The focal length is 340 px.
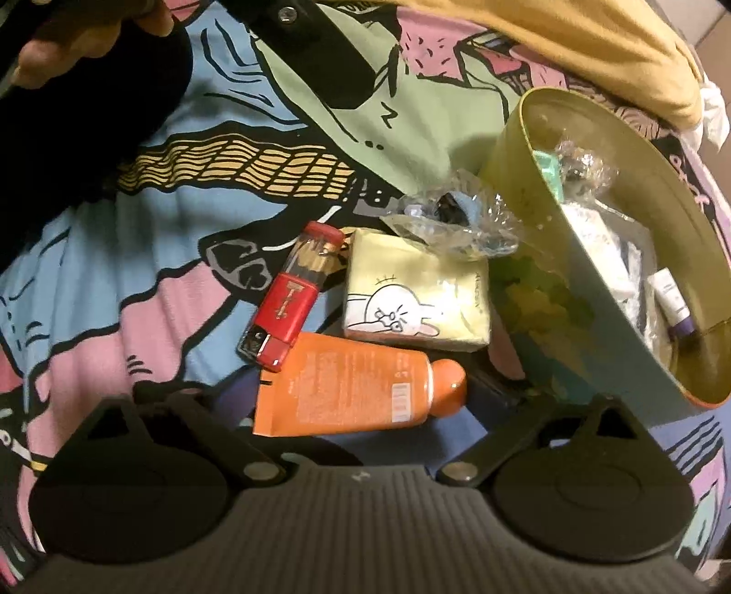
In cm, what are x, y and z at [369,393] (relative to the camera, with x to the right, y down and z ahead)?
(0.4, 4.5, 14.3)

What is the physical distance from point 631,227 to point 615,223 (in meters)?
0.024

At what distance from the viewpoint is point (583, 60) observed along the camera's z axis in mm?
358

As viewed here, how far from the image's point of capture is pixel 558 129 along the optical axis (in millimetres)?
257

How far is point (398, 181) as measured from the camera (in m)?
0.220

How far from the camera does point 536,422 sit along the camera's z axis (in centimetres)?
7.1

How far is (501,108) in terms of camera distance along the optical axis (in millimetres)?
288

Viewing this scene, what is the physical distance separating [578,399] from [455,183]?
0.140m

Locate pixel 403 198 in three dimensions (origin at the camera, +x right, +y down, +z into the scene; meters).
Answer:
(0.027, -0.058, 0.210)

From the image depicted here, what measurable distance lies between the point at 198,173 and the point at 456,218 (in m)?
0.154

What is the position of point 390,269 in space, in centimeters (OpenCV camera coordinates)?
(1.4, -1.0, 16.4)

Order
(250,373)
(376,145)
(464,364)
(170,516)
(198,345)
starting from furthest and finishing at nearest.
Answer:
1. (376,145)
2. (464,364)
3. (198,345)
4. (250,373)
5. (170,516)

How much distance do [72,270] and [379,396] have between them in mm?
190

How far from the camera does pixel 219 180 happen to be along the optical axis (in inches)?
7.37

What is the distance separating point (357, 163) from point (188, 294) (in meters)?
0.139

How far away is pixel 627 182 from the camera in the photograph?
0.266m

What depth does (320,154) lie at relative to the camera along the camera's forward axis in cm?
21.9

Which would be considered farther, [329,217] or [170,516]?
[329,217]

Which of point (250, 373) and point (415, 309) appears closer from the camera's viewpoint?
point (250, 373)

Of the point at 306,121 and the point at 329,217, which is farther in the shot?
the point at 306,121

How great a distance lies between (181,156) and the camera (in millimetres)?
191

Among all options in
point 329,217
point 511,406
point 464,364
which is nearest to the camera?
point 511,406

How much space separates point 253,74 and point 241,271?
18.9cm
